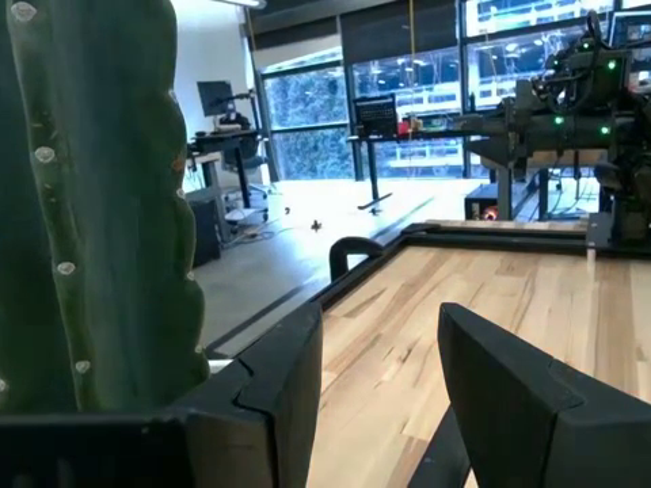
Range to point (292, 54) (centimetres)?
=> 530.6cm
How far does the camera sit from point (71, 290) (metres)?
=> 0.123m
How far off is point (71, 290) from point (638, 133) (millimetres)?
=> 703mm
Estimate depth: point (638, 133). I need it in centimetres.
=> 58.7cm
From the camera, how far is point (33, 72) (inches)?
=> 4.2in
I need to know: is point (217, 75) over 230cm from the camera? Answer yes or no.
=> yes
